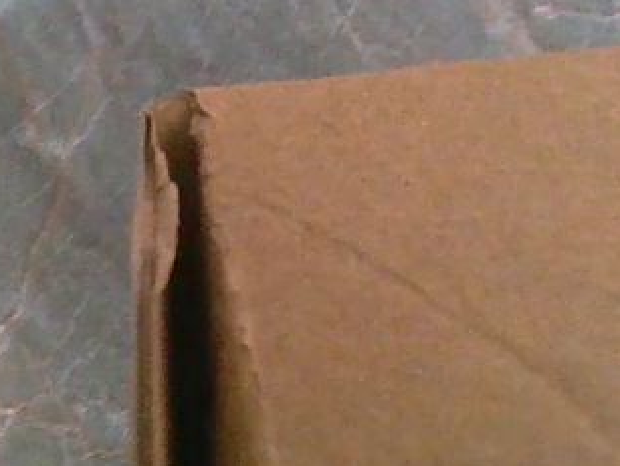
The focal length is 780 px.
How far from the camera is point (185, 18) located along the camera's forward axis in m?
0.149

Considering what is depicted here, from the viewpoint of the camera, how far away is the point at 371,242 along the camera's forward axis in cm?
6.6

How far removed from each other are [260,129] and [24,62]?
76 mm

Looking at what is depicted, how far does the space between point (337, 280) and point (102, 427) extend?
0.114m

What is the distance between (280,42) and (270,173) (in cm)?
9.9

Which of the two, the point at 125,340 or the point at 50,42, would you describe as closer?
the point at 50,42

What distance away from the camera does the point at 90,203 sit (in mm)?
147

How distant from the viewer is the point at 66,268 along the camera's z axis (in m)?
0.147

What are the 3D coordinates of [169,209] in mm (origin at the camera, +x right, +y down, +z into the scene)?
(-13, -2, 70)

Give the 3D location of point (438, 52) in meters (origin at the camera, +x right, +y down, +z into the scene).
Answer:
(0.030, -0.042, 0.190)

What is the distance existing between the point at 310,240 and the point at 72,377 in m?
0.105

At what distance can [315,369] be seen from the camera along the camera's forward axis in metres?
0.058

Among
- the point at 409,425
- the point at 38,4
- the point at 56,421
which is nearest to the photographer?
the point at 409,425

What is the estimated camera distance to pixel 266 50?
0.531 feet

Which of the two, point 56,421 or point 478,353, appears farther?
point 56,421

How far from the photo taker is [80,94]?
140 millimetres

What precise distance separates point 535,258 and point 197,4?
4.09 inches

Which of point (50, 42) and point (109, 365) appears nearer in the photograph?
point (50, 42)

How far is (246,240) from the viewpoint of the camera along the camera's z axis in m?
0.065

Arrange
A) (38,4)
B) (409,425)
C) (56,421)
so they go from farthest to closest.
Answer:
(56,421)
(38,4)
(409,425)

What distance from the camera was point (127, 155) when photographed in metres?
0.149

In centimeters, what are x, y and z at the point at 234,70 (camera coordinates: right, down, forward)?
(-1.6, -3.3, 15.9)
